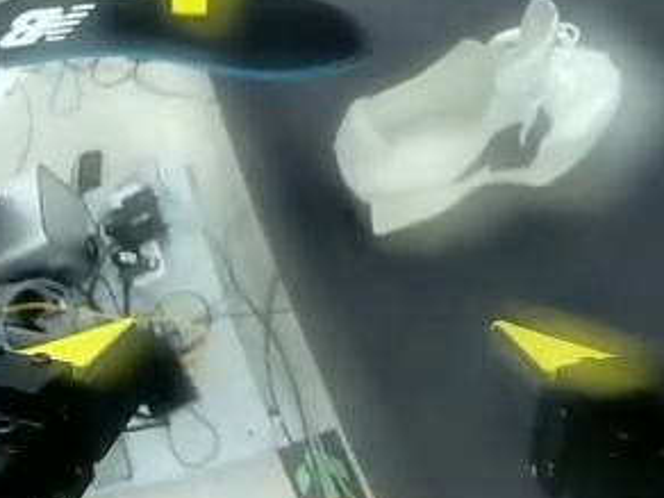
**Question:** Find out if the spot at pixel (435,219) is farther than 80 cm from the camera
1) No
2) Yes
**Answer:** 1

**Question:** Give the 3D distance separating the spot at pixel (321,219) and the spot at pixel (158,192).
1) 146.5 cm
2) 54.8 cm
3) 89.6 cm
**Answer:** 3

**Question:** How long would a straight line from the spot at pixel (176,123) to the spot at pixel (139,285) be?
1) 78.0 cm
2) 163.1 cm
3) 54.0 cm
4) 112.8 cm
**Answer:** 3

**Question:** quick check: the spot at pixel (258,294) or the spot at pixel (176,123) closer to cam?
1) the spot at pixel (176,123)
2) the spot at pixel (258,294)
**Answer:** 2

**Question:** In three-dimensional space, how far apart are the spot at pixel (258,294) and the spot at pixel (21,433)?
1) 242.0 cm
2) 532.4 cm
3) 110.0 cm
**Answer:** 3

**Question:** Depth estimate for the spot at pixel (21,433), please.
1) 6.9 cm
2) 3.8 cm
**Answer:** 1

